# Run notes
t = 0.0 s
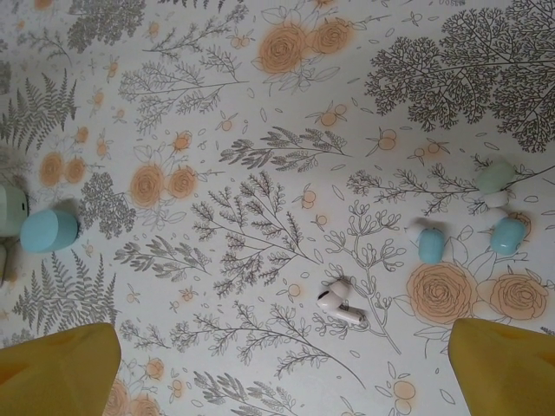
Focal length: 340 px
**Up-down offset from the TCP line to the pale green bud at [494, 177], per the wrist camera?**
up: 5 mm

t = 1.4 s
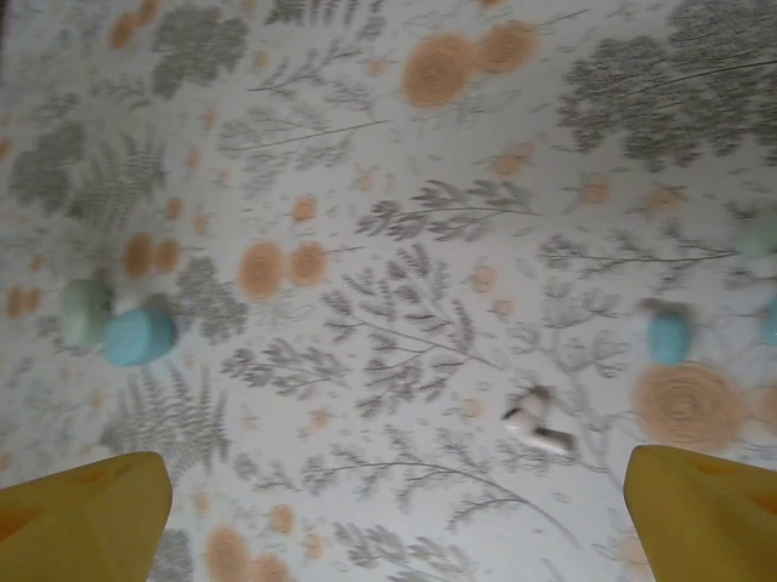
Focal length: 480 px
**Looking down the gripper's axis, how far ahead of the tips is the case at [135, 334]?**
around 237 mm

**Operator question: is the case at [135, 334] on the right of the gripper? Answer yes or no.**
no

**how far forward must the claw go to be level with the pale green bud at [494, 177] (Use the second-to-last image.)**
around 114 mm

